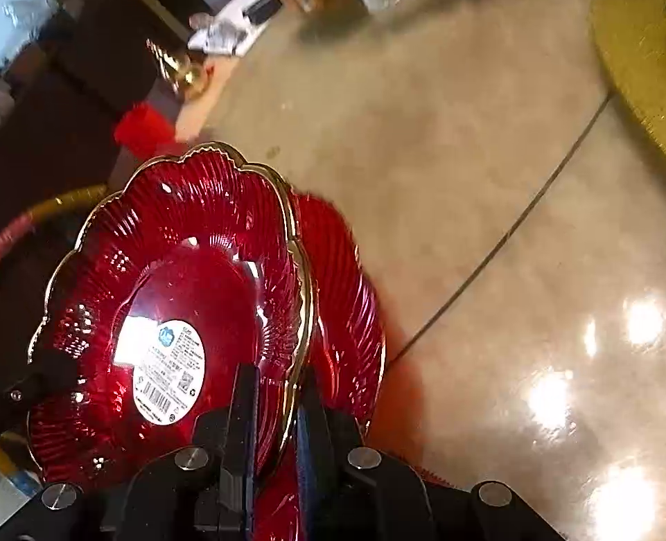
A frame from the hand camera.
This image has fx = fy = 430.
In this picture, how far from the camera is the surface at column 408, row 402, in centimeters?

around 19.3 cm

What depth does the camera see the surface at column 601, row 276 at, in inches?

around 6.8 in

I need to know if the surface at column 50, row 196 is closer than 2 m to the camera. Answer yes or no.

yes

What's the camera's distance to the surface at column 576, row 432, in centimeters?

around 15.1 cm

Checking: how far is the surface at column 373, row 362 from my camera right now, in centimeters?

around 12.6 cm

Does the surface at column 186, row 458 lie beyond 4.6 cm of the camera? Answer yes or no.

yes

